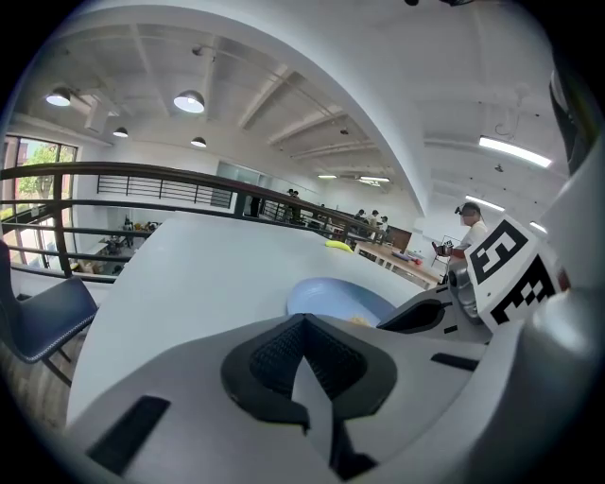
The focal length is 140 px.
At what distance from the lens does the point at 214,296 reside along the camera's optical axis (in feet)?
0.691

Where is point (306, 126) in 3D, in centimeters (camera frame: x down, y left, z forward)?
(-352.7, -14.1, 358.8)

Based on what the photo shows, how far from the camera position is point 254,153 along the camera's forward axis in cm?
532.3

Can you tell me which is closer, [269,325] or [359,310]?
[269,325]

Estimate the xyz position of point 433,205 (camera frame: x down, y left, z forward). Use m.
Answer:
(-1.328, -4.646, 3.905)

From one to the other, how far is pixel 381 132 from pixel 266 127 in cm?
479.3

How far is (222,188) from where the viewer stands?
0.806 metres

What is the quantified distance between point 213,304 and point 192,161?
641.8cm

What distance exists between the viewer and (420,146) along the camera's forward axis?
2.243m

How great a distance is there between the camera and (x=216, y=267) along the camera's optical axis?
0.293 m

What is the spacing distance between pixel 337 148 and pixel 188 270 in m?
5.376

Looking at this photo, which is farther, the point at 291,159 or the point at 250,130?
the point at 291,159

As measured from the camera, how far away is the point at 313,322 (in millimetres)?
89

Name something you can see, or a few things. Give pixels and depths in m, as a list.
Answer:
- plate (325, 295): 0.303 m

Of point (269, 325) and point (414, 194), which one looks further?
point (414, 194)

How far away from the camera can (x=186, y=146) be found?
3.774 metres

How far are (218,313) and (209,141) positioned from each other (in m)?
6.489

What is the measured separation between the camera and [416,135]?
2.003 metres
